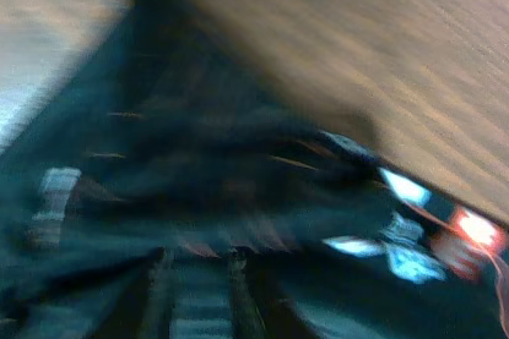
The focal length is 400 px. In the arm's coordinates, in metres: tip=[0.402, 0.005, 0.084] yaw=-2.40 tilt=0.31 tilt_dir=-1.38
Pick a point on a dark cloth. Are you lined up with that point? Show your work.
Dark cloth: pixel (174, 196)
Going straight down, the gripper lands at: (166, 163)
Gap right in the picture ≈ 0.004 m
Gap up in the picture ≈ -0.015 m
Picture right, in the arm's axes = (cos(yaw), sin(yaw)) = (cos(-2.40), sin(-2.40)) = (-0.737, -0.675)
Picture up, in the arm's axes = (-sin(yaw), cos(yaw)) = (0.675, -0.737)
Move = gap right × picture right + gap up × picture up = 0.004 × (-0.737, -0.675) + (-0.015) × (0.675, -0.737) = (-0.013, 0.008) m
New position = tip + move = (0.402, 0.005) + (-0.013, 0.008) = (0.389, 0.013) m
Distance to move = √((-0.013)² + 0.008²) = 0.015 m
Lined up (within 0.02 m)? 0.015 < 0.02, so yes
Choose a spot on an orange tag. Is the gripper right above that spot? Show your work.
Orange tag: pixel (463, 249)
Going straight down, the gripper lands at: (166, 163)
Gap right in the picture ≈ 0.162 m
Gap up in the picture ≈ -0.054 m
Picture right, in the arm's axes = (cos(yaw), sin(yaw)) = (cos(-2.40), sin(-2.40)) = (-0.737, -0.675)
Picture up, in the arm's axes = (-sin(yaw), cos(yaw)) = (0.675, -0.737)
Move = gap right × picture right + gap up × picture up = 0.162 × (-0.737, -0.675) + (-0.054) × (0.675, -0.737) = (-0.156, -0.070) m
New position = tip + move = (0.402, 0.005) + (-0.156, -0.070) = (0.246, -0.065) m
Distance to move = √((-0.156)² + (-0.070)²) = 0.171 m
Lined up (within 0.02 m)? 0.171 ≥ 0.02, so no
